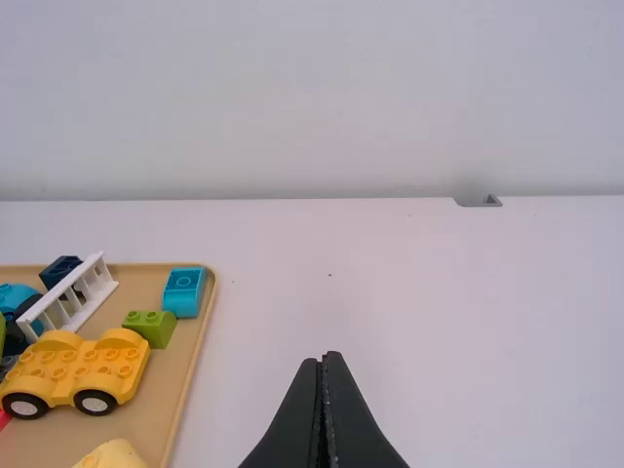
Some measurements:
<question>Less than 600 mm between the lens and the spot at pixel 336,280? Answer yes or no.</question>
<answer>yes</answer>
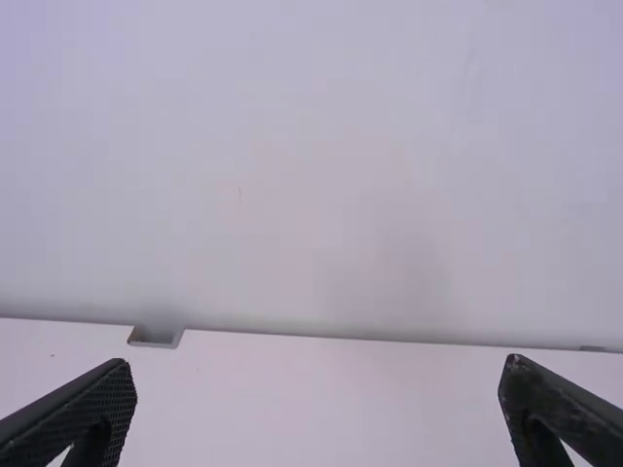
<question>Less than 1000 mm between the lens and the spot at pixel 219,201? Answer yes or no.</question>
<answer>yes</answer>
